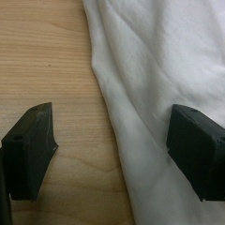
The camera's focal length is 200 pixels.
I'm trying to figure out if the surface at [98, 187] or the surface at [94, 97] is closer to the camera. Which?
the surface at [98, 187]

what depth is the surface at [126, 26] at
about 10.6 centimetres

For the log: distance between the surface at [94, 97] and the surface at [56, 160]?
about 4.5 centimetres

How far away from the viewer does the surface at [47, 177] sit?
about 9.5 centimetres

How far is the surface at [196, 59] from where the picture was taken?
about 10.7 centimetres

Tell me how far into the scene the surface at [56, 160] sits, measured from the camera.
about 10.1 centimetres

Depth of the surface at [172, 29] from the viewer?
about 10.2 centimetres

